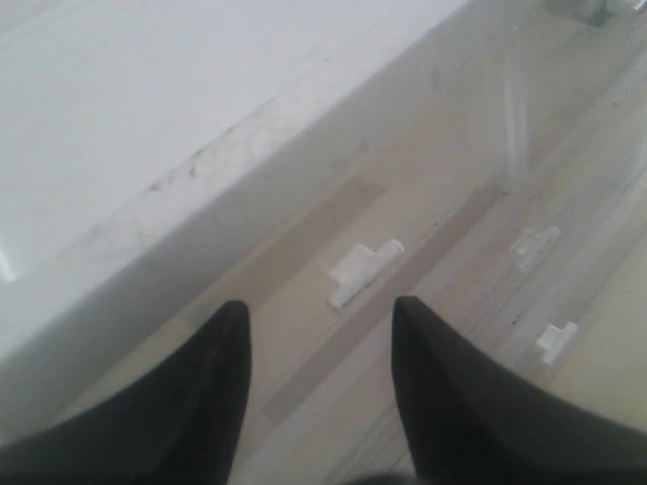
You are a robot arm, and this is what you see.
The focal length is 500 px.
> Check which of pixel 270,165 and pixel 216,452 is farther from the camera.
pixel 270,165
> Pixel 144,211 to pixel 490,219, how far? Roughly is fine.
16 centimetres
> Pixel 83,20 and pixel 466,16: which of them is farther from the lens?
pixel 83,20
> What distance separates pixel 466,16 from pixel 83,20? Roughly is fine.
21 centimetres
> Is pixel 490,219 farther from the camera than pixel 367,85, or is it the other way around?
pixel 490,219
